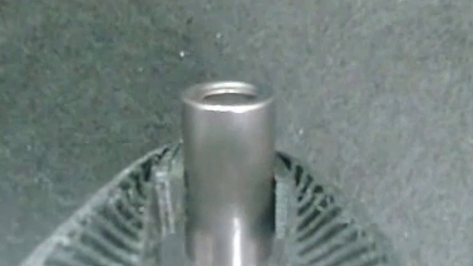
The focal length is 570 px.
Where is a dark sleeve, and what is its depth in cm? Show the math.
Pixel: (228, 141)
Edge pixels: (185, 178), (274, 175)
Apparent size = √((274 - 185)² + (178 - 175)²) = 89 px
Actual size ≈ 1.8 cm
Distance = focal length · actual size / apparent size = 570 · 1.8 / 89 = 11.5 cm
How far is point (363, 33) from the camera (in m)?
0.154
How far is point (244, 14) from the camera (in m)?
0.157
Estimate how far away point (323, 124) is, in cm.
15.5
